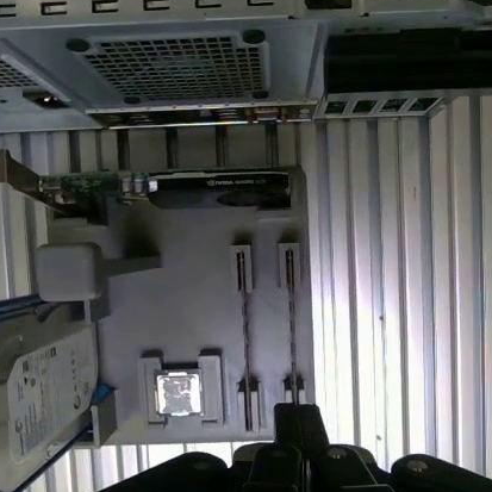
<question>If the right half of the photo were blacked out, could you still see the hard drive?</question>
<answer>Yes</answer>
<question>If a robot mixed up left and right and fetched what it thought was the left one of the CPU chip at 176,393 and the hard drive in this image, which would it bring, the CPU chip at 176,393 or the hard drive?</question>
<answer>The CPU chip</answer>
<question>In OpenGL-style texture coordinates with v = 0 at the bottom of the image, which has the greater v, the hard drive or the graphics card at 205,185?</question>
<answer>The graphics card</answer>
